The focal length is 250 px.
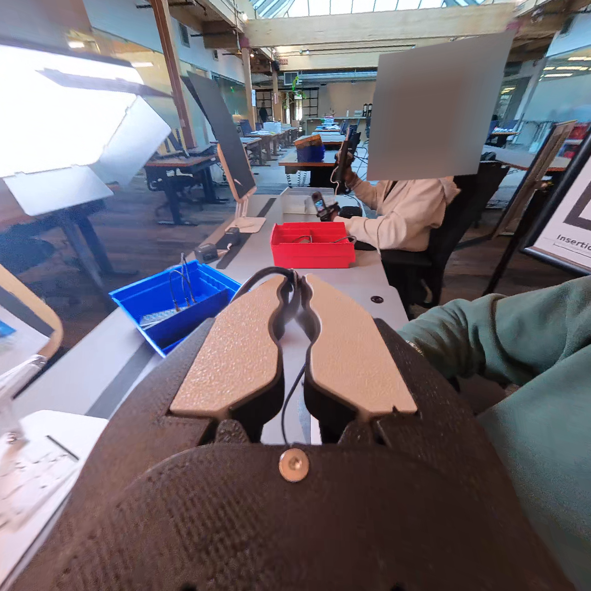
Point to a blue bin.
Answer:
(220, 300)

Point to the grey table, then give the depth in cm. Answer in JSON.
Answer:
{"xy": [358, 281], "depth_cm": 80.6}

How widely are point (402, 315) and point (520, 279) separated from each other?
2267 mm

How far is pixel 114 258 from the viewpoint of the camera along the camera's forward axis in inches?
100.78

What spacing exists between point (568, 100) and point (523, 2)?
7.518 ft

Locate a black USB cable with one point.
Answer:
[263,274]

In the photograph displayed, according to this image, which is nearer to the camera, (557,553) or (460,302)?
(557,553)

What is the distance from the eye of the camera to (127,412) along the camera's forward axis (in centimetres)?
6.3

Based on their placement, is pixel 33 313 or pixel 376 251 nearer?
pixel 33 313

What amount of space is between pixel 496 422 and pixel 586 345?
13.9 cm

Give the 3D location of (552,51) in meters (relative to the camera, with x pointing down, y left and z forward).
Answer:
(-4.771, -5.031, 4.856)

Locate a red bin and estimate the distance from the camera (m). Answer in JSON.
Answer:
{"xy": [311, 255], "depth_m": 0.855}

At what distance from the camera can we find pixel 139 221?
349.7 cm

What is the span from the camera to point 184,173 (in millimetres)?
3410

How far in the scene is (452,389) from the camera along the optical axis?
7.0cm

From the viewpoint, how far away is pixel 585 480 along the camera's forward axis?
0.225 m

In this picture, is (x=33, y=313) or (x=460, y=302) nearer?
(x=33, y=313)

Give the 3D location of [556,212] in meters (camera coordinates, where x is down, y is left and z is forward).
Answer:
(-0.184, -0.582, 0.552)

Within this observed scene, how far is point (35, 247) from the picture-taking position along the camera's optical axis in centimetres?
167.3

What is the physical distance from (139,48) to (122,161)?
699.3cm

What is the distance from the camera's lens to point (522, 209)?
2.737 ft
